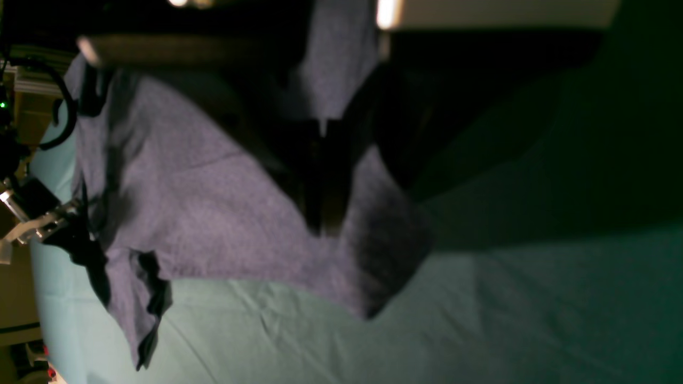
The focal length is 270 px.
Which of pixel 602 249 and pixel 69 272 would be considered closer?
pixel 602 249

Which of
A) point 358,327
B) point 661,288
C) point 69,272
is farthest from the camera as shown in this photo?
point 69,272

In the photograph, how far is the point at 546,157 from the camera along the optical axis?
0.128m

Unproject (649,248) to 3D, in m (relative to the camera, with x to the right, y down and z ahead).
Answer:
(0.120, 0.022, 0.108)

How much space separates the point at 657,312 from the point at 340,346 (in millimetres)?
169

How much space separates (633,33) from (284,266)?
0.784 ft

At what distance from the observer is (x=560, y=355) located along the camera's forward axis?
0.418ft

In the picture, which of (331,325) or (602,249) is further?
(331,325)

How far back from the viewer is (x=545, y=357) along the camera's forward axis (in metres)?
0.131

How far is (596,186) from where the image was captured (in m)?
0.119

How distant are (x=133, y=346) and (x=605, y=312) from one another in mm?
526

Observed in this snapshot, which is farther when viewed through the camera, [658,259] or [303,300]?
[303,300]

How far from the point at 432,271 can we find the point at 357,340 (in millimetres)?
76

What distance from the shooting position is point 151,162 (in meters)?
0.353

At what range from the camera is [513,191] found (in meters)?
0.135

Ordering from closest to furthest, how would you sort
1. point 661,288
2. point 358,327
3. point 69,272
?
point 661,288
point 358,327
point 69,272

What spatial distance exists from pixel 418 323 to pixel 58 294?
38.60 inches

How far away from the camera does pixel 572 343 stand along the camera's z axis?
12.5 cm

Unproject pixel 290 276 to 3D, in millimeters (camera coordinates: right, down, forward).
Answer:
(-42, 71, 225)

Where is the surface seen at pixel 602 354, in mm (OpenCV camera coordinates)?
(110, 69, 118)

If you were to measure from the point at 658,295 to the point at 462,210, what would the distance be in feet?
0.255

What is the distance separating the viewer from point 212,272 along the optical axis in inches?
11.44

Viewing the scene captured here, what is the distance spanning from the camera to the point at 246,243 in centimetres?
25.2
